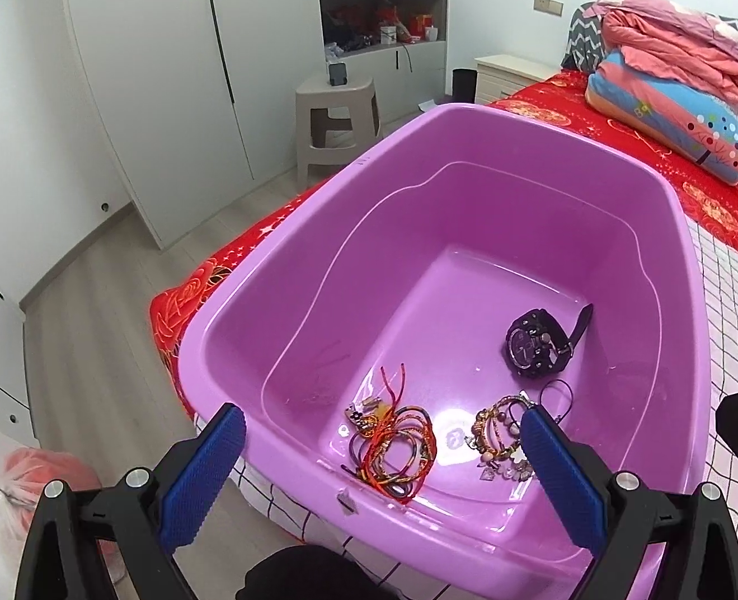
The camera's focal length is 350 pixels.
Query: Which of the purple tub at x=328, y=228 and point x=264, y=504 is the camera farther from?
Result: Point x=264, y=504.
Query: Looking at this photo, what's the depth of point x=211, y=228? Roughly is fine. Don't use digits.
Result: One hundred thirty-six centimetres.
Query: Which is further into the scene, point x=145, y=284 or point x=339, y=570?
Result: Point x=145, y=284.
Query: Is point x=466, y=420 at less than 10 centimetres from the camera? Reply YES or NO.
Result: NO.
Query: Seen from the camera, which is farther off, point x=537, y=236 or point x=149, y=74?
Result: Point x=149, y=74.
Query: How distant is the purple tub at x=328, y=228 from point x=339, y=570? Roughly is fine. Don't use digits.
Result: Twenty-seven centimetres.
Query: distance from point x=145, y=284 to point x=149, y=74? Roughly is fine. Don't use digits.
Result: Eighty-three centimetres.
